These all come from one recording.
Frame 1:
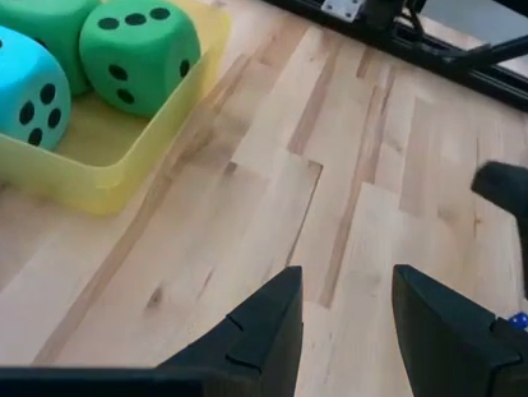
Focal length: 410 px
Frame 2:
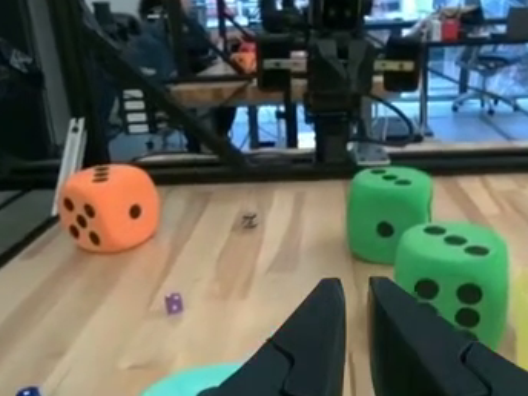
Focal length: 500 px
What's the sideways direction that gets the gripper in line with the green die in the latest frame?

Right.

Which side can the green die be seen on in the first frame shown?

Left.

